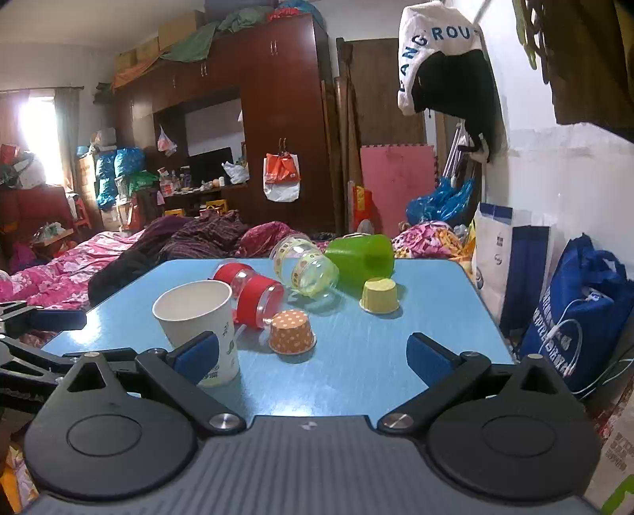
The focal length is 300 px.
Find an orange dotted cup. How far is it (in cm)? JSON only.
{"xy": [291, 333], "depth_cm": 27.4}
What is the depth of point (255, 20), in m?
1.925
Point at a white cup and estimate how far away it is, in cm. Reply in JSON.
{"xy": [192, 299], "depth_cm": 25.5}
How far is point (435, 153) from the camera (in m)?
2.422
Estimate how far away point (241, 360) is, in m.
0.270
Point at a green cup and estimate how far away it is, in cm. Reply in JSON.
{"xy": [361, 258], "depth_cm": 36.6}
